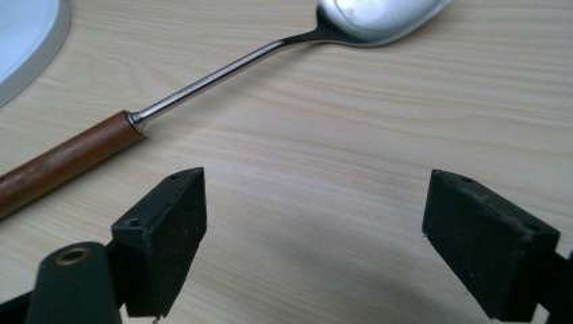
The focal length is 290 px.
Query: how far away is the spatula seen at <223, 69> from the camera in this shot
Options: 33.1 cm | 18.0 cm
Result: 18.0 cm
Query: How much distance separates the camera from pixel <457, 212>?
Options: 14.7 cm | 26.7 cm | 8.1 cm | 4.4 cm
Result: 8.1 cm
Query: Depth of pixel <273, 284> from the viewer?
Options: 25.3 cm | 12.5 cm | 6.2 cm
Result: 12.5 cm
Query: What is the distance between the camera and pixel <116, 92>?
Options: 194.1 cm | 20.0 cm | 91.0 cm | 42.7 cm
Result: 20.0 cm
